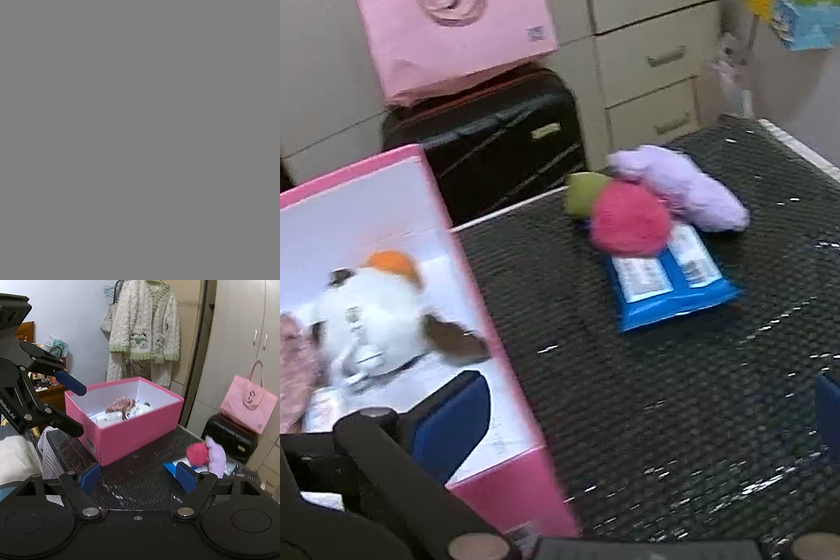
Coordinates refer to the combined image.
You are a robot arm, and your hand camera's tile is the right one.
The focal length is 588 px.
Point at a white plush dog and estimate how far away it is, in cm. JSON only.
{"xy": [373, 308], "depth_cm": 34.8}
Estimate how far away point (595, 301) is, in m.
0.431
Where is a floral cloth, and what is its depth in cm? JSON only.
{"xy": [283, 367], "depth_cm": 31.5}
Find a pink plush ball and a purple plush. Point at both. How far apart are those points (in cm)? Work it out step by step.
Pink plush ball: at (630, 222), depth ≈ 41.9 cm
Purple plush: at (687, 187), depth ≈ 43.5 cm
Offset in the image plane ≈ 5.0 cm
Depth offset = 43.5 - 41.9 = 1.6 cm
Total distance = sqrt(offset in the image plane^2 + depth offset^2) = sqrt(5.0^2 + 1.6^2) = 5.2 cm
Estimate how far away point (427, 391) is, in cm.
36.0
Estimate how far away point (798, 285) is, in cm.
42.1
